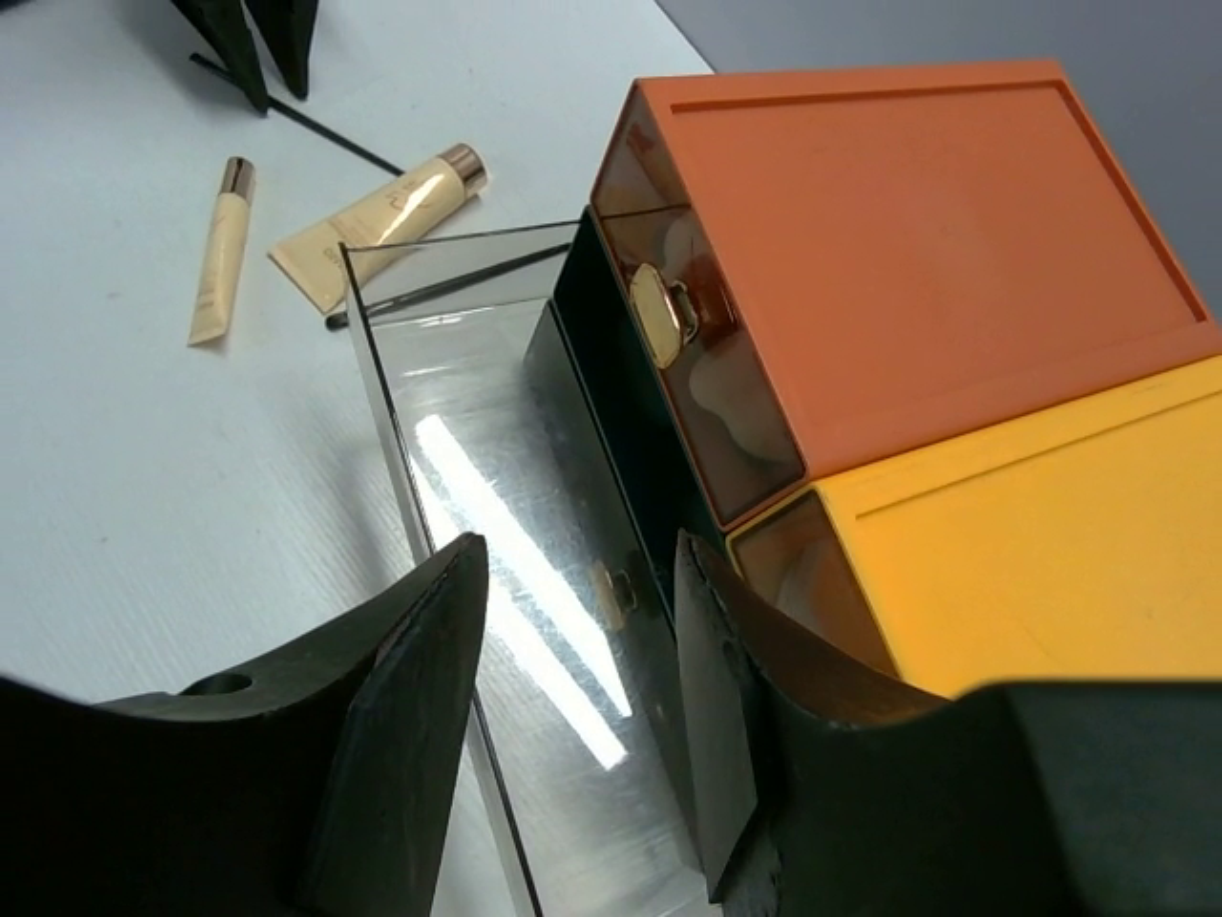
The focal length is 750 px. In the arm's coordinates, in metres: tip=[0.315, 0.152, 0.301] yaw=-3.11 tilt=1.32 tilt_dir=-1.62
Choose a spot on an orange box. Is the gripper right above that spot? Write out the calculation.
Orange box: at (884, 262)
Going straight down, the gripper lands at: (433, 708)
Error right in the image ~ 0.130 m
Error up in the image ~ 0.143 m
Image right, in the arm's axes = (cos(yaw), sin(yaw)) = (cos(-3.11), sin(-3.11)) = (-1.000, -0.032)
Image up, in the arm's axes = (-sin(yaw), cos(yaw)) = (0.032, -1.000)
Move = error right * image right + error up * image up = 0.130 * (-1.000, -0.032) + 0.143 * (0.032, -1.000) = (-0.125, -0.147) m
Target = tip + move = (0.315, 0.152) + (-0.125, -0.147) = (0.190, 0.005) m
Distance to move = sqrt((-0.125)**2 + (-0.147)**2) = 0.193 m
Lined up (within 0.02 m)? 0.193 >= 0.02, so no
